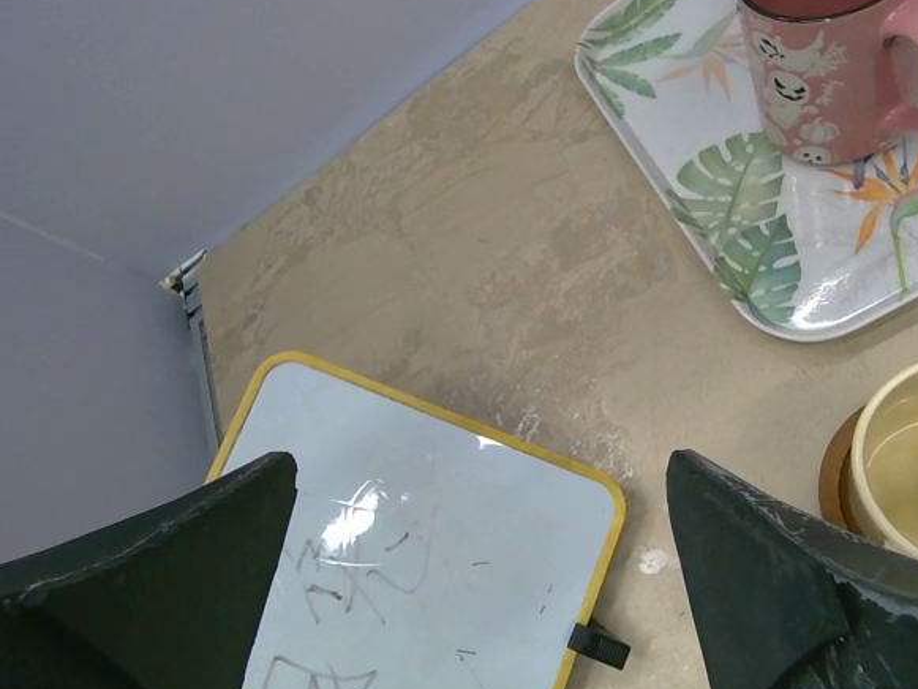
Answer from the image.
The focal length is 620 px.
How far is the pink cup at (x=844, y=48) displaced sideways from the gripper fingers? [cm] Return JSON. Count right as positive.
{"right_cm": 15.7}
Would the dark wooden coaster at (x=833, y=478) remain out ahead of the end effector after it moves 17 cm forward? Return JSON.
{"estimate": false}
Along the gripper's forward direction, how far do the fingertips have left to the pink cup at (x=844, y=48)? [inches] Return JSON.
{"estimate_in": 7.9}
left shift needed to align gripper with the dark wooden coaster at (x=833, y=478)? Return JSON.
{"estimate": false}
